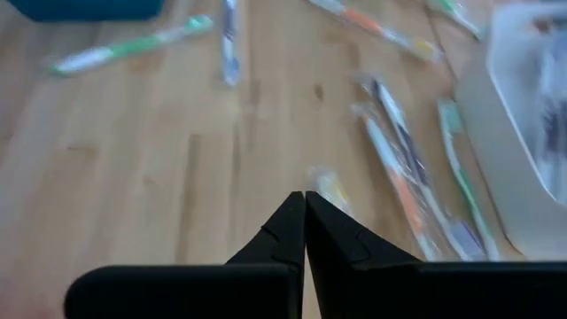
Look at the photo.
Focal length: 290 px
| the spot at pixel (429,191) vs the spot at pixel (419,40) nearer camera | The spot at pixel (429,191). |
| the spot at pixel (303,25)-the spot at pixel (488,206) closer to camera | The spot at pixel (488,206). |
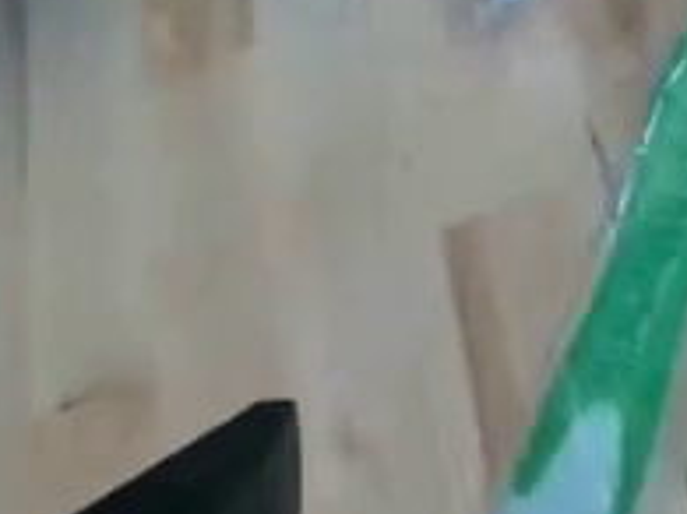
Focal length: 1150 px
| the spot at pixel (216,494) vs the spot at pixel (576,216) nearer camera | The spot at pixel (216,494). |
